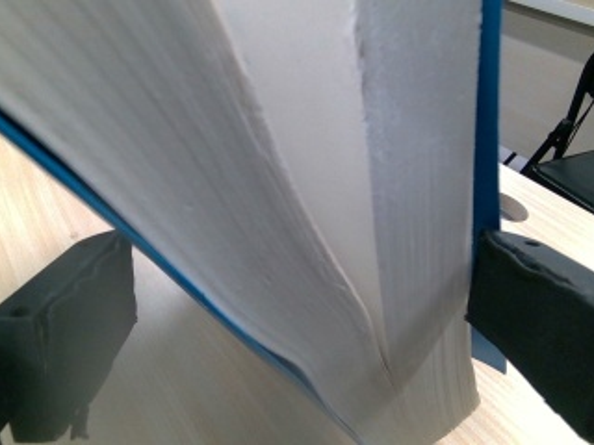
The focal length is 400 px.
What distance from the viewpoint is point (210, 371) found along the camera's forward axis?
222 mm

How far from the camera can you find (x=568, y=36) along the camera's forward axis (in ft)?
4.288

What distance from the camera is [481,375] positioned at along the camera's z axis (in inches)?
10.12

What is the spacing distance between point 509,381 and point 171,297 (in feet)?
0.712

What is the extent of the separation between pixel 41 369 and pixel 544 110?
1.669 meters

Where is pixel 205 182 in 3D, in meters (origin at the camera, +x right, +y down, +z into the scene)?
(-0.017, -0.007, 0.074)

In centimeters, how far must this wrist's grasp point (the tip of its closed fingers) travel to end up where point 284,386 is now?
14.2

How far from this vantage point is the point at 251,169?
0.074 meters

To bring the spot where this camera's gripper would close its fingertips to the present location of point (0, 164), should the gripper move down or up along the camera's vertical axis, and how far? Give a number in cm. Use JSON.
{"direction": "up", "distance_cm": 5.5}

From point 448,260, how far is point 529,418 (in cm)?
21.6

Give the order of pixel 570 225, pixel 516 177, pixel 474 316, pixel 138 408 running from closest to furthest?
1. pixel 474 316
2. pixel 138 408
3. pixel 570 225
4. pixel 516 177

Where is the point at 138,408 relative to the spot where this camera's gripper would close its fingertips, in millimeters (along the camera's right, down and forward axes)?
(-81, 88, 86)

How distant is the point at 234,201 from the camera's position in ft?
0.251

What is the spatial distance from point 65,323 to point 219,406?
162 millimetres

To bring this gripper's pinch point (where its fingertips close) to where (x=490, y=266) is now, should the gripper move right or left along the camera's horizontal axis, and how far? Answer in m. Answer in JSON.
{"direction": "right", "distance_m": 0.039}

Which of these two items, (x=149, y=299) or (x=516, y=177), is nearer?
(x=149, y=299)

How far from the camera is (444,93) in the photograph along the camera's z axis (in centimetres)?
6.5

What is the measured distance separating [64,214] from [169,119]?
269mm

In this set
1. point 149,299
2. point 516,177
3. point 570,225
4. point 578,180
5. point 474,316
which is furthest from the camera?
point 578,180

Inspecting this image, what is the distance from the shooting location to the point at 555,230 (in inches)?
15.74

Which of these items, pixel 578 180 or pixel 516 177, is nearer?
pixel 516 177

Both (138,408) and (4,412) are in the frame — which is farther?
(138,408)

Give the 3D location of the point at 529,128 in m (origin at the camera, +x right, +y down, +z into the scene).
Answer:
(0.815, -0.330, 1.476)

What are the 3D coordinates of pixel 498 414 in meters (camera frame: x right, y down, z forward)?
(0.115, 0.110, 0.240)

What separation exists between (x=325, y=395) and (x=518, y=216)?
14.41 inches

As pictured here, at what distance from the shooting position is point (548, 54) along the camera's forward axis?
1362 millimetres

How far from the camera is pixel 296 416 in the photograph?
8.41 inches
